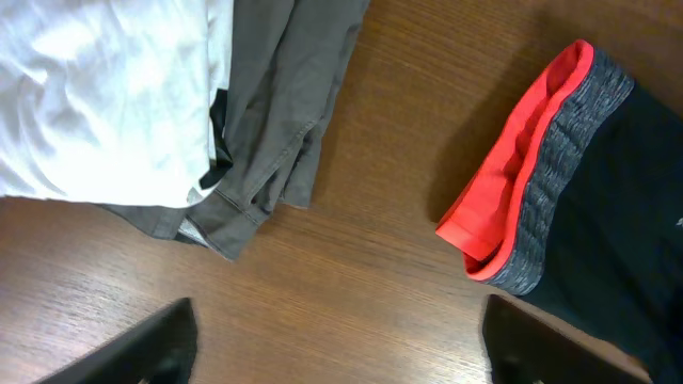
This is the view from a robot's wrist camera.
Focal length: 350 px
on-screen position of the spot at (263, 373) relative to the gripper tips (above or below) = below
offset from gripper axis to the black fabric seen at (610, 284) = 9 inches right / 5 inches down
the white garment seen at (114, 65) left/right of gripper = left
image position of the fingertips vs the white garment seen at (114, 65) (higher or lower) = lower
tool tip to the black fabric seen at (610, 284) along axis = 6 inches
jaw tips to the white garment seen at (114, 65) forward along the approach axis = 6 inches
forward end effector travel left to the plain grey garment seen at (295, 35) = 8 inches
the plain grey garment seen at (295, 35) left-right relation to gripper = left
